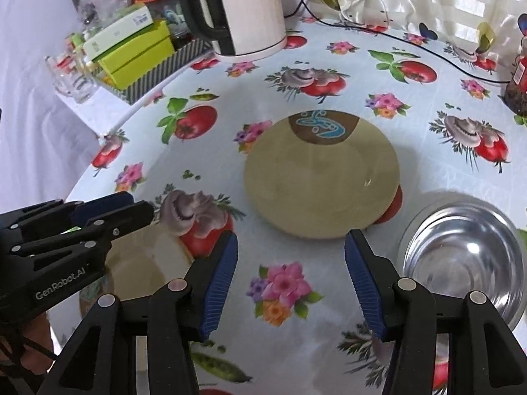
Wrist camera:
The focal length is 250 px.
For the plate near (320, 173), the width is 5.7 inches.
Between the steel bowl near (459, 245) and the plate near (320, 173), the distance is 5.9 inches.
